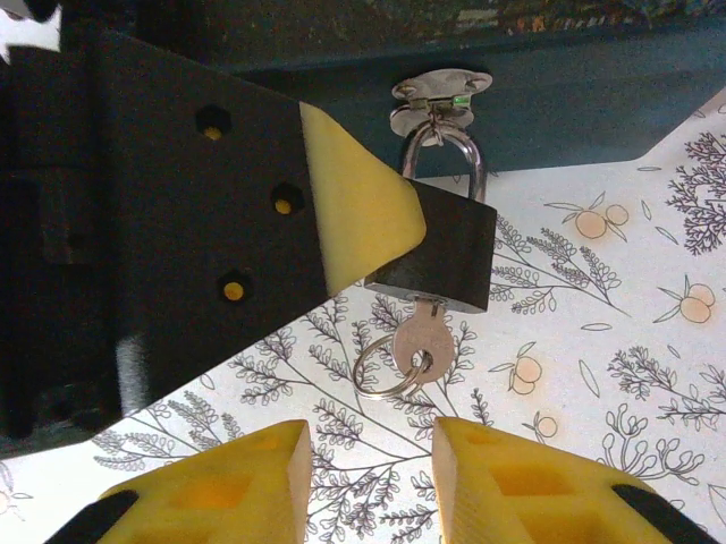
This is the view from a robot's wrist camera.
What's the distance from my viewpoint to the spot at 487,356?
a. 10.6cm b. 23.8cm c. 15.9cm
c
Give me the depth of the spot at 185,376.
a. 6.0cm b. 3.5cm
a
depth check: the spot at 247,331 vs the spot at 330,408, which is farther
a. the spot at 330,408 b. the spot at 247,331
a
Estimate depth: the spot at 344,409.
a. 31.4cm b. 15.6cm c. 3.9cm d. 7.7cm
b
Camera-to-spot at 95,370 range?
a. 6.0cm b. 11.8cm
a
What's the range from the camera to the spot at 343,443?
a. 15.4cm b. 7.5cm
a
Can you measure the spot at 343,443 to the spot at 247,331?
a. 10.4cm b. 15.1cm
a
